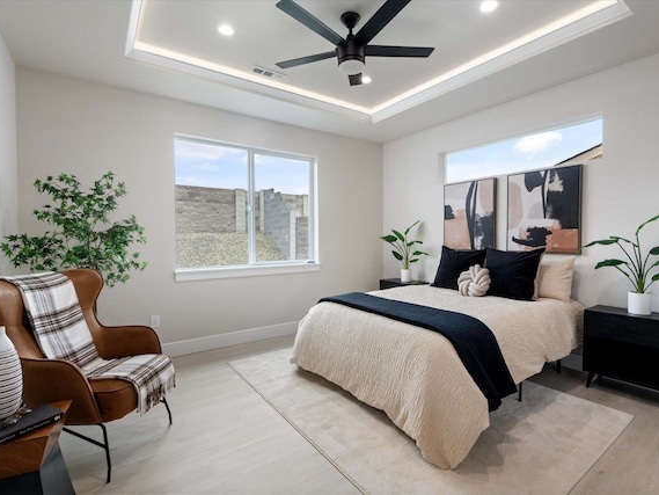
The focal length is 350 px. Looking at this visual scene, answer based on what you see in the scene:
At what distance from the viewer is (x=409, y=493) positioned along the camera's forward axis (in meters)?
1.66

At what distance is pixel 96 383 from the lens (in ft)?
6.24

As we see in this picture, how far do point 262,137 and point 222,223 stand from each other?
1121 mm

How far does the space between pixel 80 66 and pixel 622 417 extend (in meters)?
4.82

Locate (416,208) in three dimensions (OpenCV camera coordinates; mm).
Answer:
(1192, -538, 4729)

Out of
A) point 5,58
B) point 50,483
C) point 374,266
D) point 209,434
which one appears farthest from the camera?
point 374,266

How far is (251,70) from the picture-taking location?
3.23 meters

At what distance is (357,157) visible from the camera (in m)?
5.00

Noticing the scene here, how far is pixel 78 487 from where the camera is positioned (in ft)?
5.79

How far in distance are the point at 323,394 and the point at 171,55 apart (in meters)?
3.07

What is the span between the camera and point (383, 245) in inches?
209

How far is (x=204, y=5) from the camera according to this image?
7.74 ft

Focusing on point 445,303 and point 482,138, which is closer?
point 445,303

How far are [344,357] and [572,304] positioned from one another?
6.71 feet

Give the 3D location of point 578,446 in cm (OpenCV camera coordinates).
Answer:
(143, 115, 196)

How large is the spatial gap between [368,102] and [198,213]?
2304 mm

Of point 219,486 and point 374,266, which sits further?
point 374,266

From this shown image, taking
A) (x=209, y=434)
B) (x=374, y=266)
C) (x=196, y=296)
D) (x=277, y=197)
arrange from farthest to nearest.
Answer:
(x=374, y=266) → (x=277, y=197) → (x=196, y=296) → (x=209, y=434)

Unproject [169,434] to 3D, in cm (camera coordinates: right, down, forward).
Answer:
(-100, 117, 222)

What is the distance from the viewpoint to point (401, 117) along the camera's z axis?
406cm

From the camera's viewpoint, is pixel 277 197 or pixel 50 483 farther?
pixel 277 197

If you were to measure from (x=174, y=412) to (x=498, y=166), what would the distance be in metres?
3.83

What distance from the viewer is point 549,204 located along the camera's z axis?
3.29 metres
